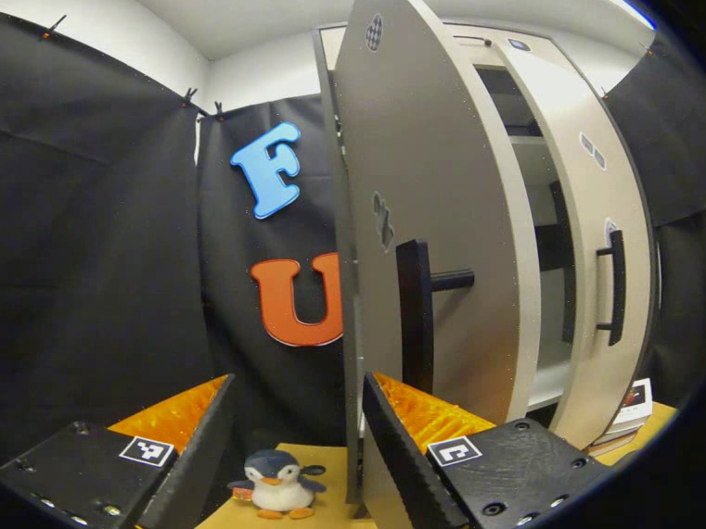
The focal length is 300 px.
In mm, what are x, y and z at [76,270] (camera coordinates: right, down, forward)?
(-645, 30, 475)

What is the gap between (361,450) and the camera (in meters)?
0.383

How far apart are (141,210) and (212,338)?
57.0 cm

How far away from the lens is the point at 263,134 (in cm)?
100.1

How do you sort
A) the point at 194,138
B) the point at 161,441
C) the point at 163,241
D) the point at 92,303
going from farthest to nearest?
the point at 194,138, the point at 163,241, the point at 92,303, the point at 161,441

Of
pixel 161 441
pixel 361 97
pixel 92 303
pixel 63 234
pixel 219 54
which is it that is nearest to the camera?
pixel 161 441

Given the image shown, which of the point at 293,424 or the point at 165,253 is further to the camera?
the point at 293,424

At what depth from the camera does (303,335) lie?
0.962 meters

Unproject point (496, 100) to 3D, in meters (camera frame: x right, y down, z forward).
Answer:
(0.301, -0.351, 0.450)

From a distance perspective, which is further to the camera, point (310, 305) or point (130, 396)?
point (310, 305)

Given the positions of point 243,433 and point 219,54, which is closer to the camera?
point 243,433

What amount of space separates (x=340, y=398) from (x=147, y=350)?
0.661 meters

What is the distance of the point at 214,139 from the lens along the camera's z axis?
0.988 m

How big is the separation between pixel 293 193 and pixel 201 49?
1.333m

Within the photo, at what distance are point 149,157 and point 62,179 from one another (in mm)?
335

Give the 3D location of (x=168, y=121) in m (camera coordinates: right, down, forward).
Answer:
(-0.618, -0.560, 0.762)

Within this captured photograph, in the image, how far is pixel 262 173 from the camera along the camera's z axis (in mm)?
1000

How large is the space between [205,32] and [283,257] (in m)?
1.530

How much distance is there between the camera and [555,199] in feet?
1.870

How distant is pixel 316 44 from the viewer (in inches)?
14.18

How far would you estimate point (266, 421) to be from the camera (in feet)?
3.145

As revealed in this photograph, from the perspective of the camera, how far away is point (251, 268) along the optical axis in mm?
972

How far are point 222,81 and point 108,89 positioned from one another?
939 millimetres
